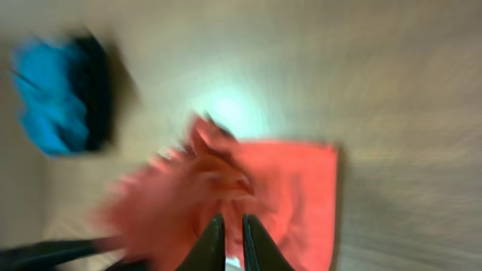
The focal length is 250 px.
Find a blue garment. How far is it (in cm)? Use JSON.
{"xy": [49, 106], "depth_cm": 46.2}
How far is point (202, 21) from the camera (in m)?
0.370
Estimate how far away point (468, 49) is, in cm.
19.5
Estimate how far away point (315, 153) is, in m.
0.261
